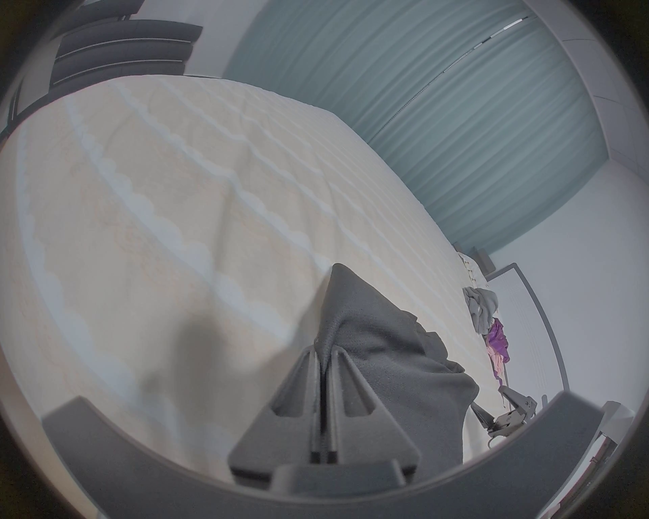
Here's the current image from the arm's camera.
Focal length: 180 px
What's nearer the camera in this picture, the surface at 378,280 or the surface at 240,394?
surface at 240,394
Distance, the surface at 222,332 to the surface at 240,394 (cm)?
3.5
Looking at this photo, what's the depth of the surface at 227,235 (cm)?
11.6
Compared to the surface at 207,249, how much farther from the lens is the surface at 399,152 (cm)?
113.2
